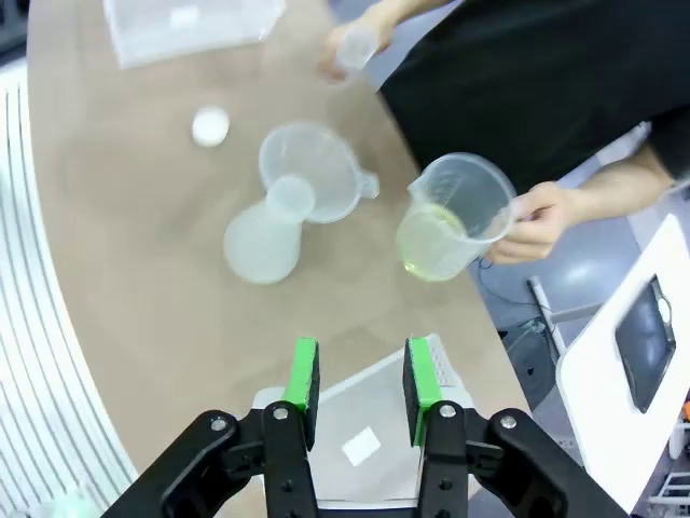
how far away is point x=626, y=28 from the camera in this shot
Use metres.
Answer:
Roughly 0.345 m from the viewpoint.
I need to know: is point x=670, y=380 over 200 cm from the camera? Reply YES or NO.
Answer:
NO
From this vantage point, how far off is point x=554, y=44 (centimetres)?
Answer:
Roughly 42.6 cm.
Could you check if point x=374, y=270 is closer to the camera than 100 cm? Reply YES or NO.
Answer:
YES
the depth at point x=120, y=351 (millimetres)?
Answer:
Roughly 418 mm from the viewpoint.
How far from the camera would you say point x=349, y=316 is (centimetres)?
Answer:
55.3 cm.
